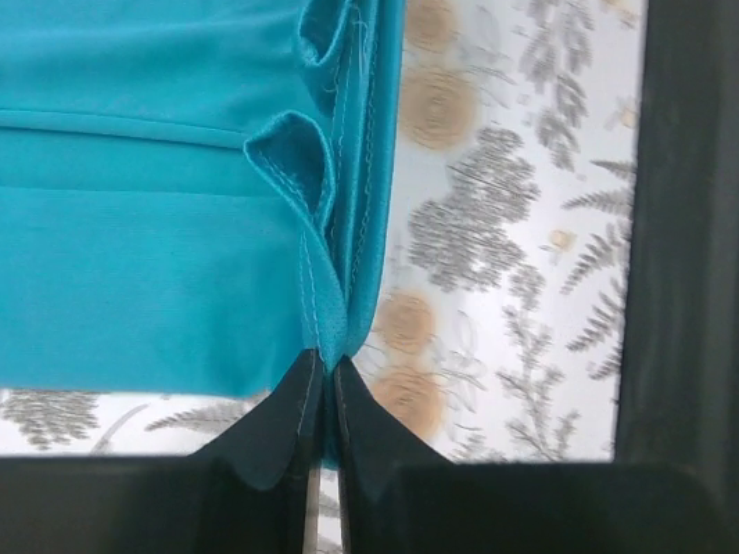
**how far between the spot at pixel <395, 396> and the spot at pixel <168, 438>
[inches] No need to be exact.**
About 4in.

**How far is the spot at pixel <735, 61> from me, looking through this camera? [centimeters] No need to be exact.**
30cm, roughly.

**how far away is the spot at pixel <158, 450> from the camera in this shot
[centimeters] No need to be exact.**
Maybe 24cm.

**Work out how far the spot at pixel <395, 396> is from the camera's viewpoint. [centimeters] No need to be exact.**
Its depth is about 26cm.

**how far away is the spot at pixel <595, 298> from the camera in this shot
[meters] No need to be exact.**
Estimated at 0.29m.

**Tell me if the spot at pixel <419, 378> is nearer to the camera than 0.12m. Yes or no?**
no

